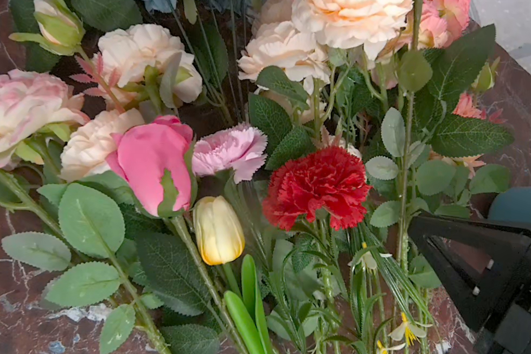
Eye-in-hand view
Assuming grippers parked at each side edge of the image and the closer one picks things up, will the right gripper pick up the deep pink rosebud? Answer: no
Reading this image like a line of Arabic text, which would you reach first, the deep pink rosebud or the red carnation? Answer: the red carnation
